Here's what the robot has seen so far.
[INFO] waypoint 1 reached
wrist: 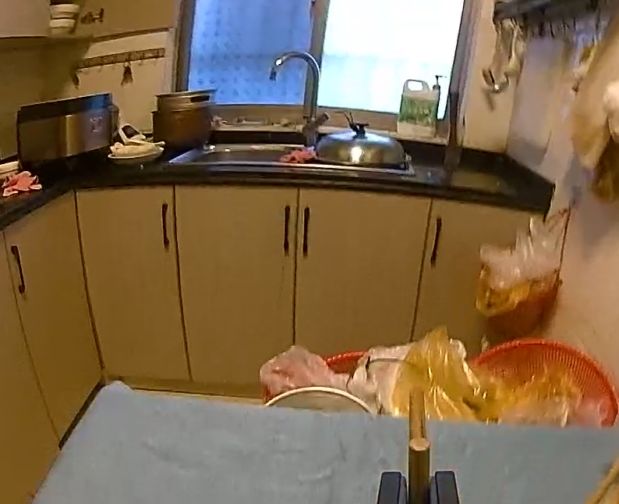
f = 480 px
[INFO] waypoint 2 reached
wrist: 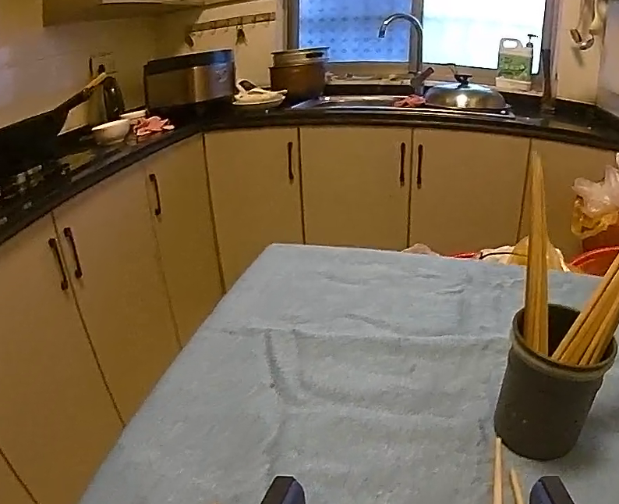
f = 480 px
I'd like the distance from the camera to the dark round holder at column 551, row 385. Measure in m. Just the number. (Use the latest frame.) 0.29
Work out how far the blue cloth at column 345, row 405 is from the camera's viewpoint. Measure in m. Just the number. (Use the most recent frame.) 0.40
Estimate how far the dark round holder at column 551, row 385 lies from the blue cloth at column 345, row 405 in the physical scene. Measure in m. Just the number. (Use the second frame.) 0.18
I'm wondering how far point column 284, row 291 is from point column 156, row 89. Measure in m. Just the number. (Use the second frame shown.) 1.32
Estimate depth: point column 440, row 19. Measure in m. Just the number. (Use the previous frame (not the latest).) 1.72
